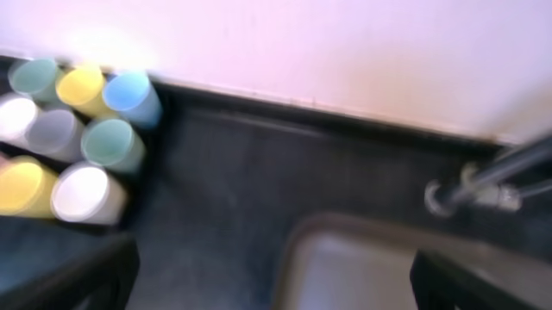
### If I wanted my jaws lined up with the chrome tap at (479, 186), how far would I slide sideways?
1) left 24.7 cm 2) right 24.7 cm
2) right 24.7 cm

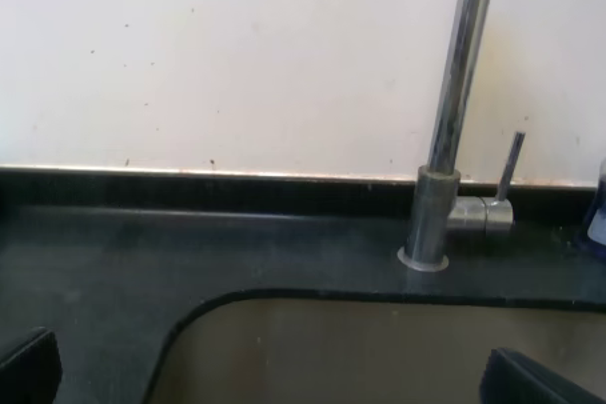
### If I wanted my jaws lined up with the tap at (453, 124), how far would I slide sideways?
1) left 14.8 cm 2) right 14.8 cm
2) right 14.8 cm

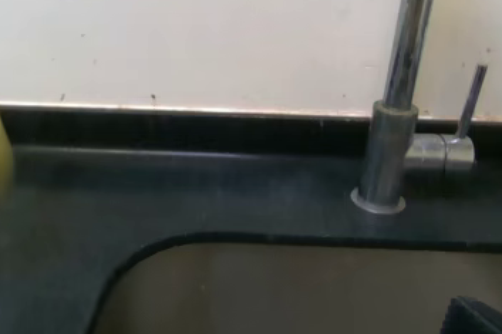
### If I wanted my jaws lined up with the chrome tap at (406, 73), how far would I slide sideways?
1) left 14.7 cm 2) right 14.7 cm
2) right 14.7 cm

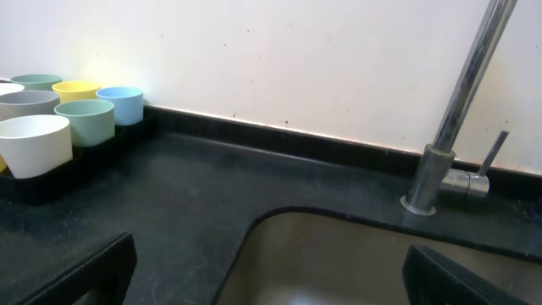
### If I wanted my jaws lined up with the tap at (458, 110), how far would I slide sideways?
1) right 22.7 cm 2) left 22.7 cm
1) right 22.7 cm

